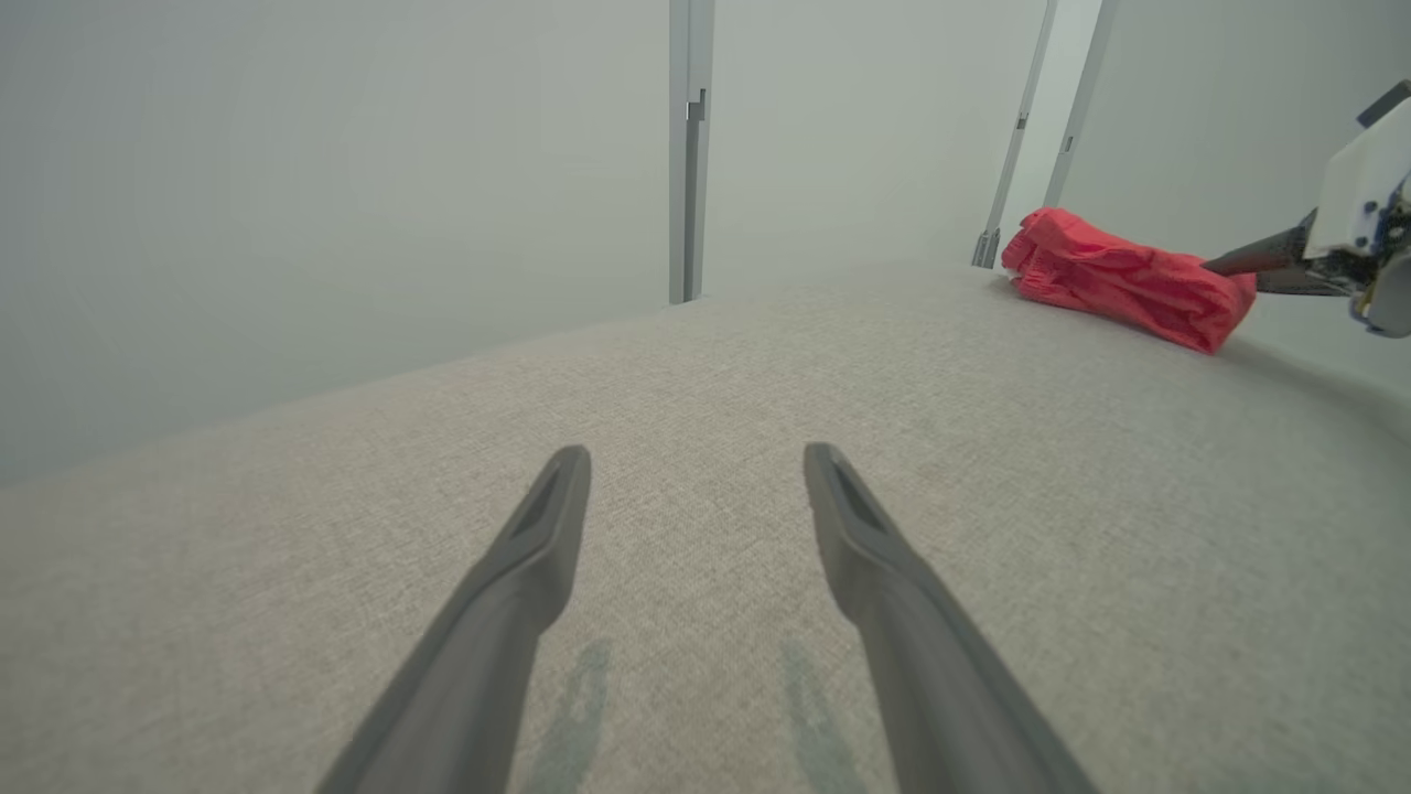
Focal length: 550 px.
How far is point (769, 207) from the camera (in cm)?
80.2
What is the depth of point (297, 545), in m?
0.155
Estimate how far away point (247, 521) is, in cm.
16.5
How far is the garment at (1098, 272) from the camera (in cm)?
33.7
